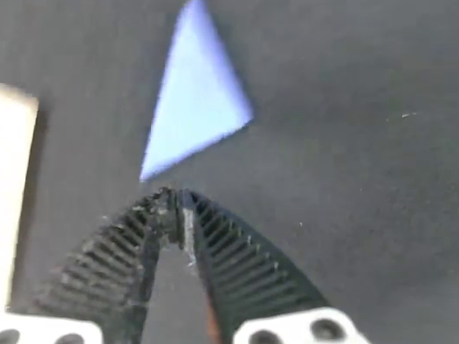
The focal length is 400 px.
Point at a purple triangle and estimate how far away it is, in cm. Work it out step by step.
Pixel: (197, 91)
Edge pixels: (161, 84), (251, 105)
Size in the image = sqrt((251 - 161)**2 + (105 - 84)**2) = 92 px
Real size ~ 3.5 cm
Distance from the camera = focal length * real size / size in the image = 400 * 3.5 / 92 = 15.2 cm
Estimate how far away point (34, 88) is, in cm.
15.1
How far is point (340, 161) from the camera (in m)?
0.16
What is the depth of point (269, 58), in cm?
14.3
